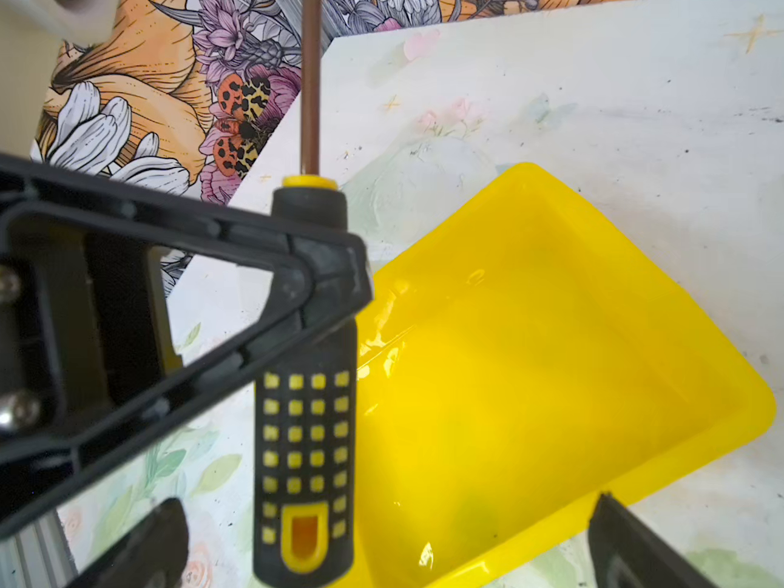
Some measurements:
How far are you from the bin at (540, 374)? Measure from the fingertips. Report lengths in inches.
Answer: 8.1in
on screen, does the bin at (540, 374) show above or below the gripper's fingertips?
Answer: Above
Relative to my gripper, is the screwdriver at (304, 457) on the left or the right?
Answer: Left
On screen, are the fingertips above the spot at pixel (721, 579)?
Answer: Yes
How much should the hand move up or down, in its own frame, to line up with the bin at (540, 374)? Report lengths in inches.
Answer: Down by 3.5in
